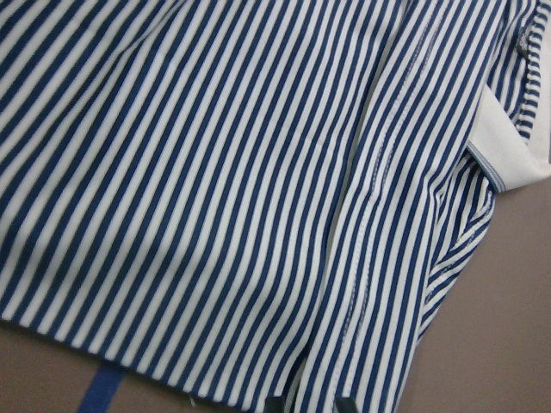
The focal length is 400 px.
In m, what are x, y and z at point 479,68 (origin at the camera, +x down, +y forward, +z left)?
(-0.075, 0.217, -0.111)

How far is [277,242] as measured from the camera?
0.172 m

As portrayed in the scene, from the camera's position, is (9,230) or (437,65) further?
(437,65)

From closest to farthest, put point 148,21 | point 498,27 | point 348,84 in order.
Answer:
point 148,21 < point 348,84 < point 498,27

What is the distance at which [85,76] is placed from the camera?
155 mm

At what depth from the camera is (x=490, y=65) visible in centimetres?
23.3

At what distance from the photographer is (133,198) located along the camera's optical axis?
15.2cm

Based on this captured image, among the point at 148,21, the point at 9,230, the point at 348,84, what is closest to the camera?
the point at 9,230

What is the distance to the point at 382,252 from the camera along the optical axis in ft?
0.625

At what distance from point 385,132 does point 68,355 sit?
170mm

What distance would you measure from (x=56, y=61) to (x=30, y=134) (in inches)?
1.20

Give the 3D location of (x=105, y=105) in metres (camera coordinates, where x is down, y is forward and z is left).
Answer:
(-0.039, 0.153, 0.066)

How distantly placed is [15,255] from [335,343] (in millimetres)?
130

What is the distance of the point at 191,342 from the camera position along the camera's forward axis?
0.158 m

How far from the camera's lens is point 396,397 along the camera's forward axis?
178 millimetres

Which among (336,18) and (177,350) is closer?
(177,350)

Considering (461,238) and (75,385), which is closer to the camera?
(75,385)

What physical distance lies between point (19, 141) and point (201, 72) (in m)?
0.074

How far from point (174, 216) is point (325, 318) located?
3.08 inches

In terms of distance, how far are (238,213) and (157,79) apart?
6.4cm

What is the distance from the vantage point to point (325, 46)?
19.7 centimetres

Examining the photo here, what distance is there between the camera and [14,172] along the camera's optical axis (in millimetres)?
141

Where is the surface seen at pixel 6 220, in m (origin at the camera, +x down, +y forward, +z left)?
(0.005, 0.138, 0.094)
